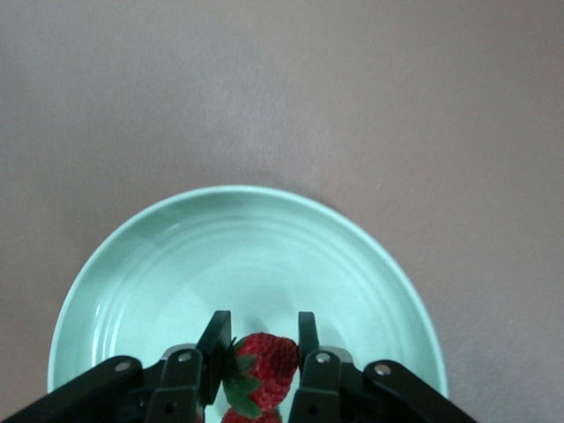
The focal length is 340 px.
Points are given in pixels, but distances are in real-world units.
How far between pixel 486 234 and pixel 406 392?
0.11 meters

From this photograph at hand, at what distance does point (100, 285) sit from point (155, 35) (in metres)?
0.15

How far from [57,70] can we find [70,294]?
0.465ft

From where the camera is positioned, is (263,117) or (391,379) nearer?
(391,379)

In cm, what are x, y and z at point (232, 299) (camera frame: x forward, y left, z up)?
(18.7, 2.9, -4.6)

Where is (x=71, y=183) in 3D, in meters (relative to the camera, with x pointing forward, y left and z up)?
(0.210, 0.132, 0.020)

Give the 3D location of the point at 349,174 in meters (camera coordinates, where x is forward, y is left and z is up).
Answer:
(0.188, -0.035, 0.022)

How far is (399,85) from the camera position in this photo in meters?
0.19

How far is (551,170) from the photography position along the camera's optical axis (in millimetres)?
175

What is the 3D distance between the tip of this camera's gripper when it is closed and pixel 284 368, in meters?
0.03

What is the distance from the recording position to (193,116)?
20.1 cm

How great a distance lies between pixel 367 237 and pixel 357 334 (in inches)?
2.06

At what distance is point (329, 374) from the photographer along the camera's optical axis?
0.355 feet

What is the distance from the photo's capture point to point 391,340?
171 millimetres

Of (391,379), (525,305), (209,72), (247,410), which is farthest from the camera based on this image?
(209,72)

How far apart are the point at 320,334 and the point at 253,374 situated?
0.06 m

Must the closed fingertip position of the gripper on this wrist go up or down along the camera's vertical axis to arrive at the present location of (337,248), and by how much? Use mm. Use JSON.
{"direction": "up", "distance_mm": 45}

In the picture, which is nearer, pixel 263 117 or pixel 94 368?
pixel 94 368

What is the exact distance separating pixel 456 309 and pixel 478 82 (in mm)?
121

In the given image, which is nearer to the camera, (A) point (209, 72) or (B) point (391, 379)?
(B) point (391, 379)

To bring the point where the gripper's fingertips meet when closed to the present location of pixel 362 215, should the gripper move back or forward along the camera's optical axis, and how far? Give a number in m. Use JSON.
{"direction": "forward", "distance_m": 0.021}

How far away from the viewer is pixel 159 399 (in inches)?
3.48

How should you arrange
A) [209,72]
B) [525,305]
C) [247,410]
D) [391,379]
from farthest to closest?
[209,72], [525,305], [247,410], [391,379]

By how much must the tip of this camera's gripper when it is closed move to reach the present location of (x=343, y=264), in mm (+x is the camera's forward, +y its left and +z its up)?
(12, -40, 37)

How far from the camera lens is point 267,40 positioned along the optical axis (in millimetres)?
197

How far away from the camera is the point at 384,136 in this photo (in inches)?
7.33

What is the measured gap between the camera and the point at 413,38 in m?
0.19
